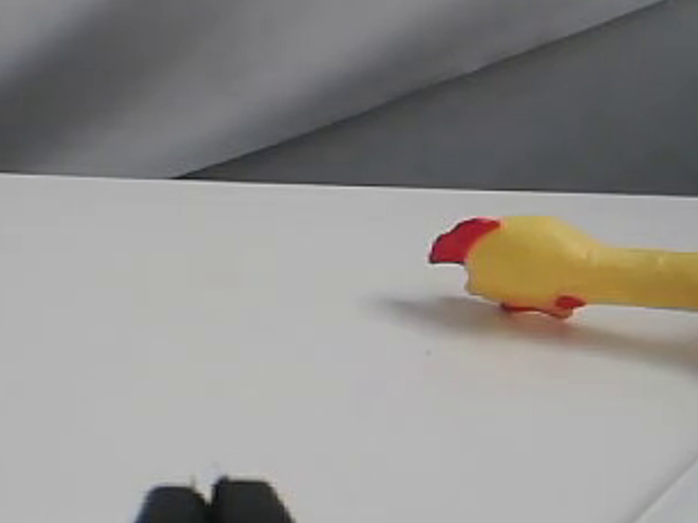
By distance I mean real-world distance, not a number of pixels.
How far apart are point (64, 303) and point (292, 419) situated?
0.141 m

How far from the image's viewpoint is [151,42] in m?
0.795

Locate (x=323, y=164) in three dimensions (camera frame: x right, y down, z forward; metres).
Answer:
(-0.021, -0.078, 0.911)

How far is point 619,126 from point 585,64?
0.060m

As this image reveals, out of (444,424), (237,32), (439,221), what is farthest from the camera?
(237,32)

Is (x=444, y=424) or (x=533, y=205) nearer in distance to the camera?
(x=444, y=424)

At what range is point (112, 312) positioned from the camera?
534 mm

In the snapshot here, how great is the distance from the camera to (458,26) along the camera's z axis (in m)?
0.868

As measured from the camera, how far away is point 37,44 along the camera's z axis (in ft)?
2.488

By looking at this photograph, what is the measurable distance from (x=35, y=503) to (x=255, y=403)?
11.0 centimetres

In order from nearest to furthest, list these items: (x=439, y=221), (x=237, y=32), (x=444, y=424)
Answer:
1. (x=444, y=424)
2. (x=439, y=221)
3. (x=237, y=32)

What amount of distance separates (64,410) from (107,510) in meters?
0.068

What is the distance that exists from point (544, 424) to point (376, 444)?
0.075 m

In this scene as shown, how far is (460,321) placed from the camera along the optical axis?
556mm

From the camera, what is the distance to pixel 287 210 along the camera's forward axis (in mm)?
656

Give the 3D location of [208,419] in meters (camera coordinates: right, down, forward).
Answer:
(-0.059, 0.066, 0.464)

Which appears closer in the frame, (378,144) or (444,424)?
(444,424)

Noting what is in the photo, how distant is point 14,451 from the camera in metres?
0.432

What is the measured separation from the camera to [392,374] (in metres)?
0.509

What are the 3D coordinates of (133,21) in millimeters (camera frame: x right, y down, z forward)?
(-151, -168, 779)

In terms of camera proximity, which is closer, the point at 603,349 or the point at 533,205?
the point at 603,349

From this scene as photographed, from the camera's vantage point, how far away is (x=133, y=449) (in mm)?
441

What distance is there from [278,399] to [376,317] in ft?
0.292
